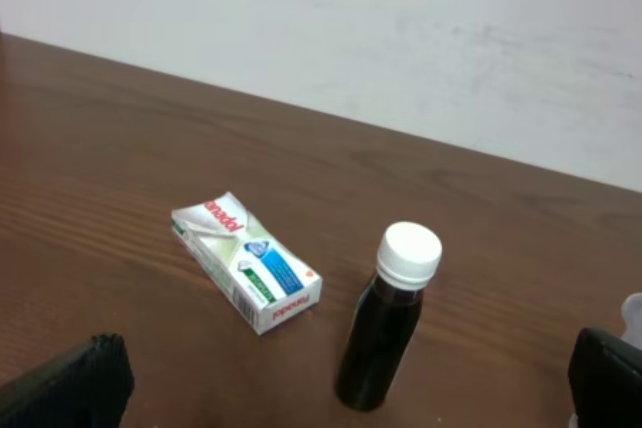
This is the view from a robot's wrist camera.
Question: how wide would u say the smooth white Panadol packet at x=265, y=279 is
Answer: 49 millimeters

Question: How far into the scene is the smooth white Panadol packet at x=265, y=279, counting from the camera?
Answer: 296 millimeters

